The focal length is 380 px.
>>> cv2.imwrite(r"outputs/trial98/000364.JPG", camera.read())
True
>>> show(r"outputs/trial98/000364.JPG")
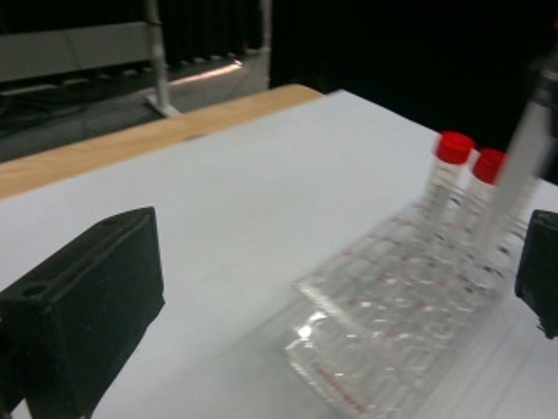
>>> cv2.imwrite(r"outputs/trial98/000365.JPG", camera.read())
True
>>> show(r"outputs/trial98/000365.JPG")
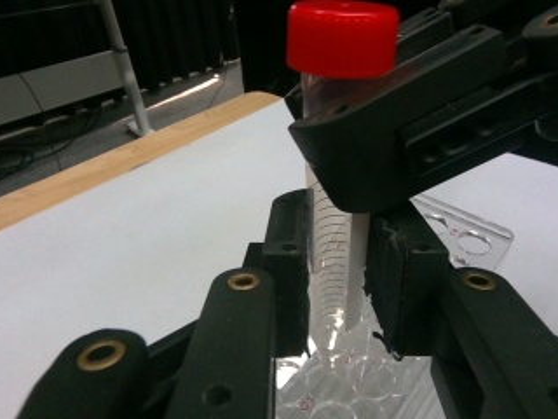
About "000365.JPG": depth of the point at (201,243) Around 31.3 cm.
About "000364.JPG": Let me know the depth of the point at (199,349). Around 24.1 cm.
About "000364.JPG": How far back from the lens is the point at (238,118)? Around 53.8 cm.
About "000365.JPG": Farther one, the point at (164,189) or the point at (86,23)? The point at (86,23).
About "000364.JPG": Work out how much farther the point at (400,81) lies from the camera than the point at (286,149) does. Around 63.1 cm.
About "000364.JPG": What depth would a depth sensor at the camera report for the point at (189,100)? Around 196.0 cm.
